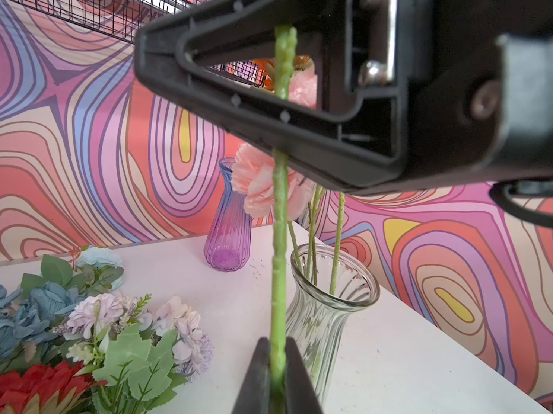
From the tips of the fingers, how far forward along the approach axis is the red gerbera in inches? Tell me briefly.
1.7 inches or so.
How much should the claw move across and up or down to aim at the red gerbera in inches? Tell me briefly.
Just 7.3 inches left and 4.2 inches down.
